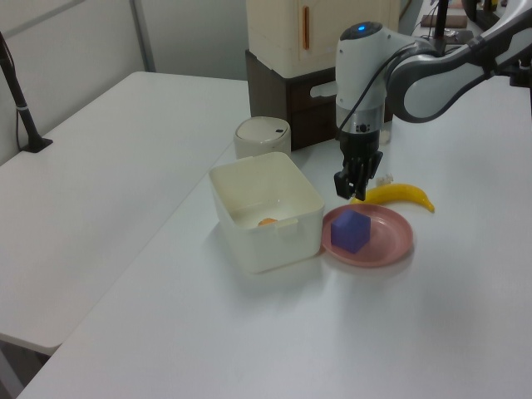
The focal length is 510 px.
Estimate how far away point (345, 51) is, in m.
0.84
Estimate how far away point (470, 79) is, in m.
0.77
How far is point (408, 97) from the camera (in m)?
0.78
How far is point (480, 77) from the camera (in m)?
0.77
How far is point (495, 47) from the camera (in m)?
0.75
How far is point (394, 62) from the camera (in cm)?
83.3
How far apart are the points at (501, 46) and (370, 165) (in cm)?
33.4
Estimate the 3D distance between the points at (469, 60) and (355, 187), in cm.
33.5
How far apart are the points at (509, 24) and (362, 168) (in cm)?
35.4
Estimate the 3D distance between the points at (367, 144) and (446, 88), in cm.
19.9
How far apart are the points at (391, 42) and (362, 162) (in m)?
0.24
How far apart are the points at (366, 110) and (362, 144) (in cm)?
7.1
